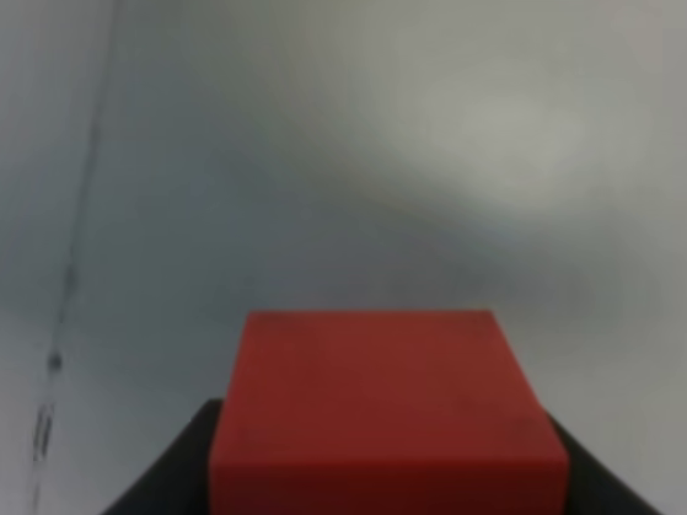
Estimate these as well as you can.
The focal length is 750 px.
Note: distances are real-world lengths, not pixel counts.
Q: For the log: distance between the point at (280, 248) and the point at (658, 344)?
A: approximately 9.3 cm
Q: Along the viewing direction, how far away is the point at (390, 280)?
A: approximately 18.0 cm
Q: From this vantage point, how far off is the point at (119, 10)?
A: approximately 16.2 cm
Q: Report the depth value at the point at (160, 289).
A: approximately 18.4 cm
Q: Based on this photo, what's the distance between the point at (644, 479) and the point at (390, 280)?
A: approximately 8.4 cm
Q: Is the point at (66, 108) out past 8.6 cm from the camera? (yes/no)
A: yes
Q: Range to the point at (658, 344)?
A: approximately 18.1 cm
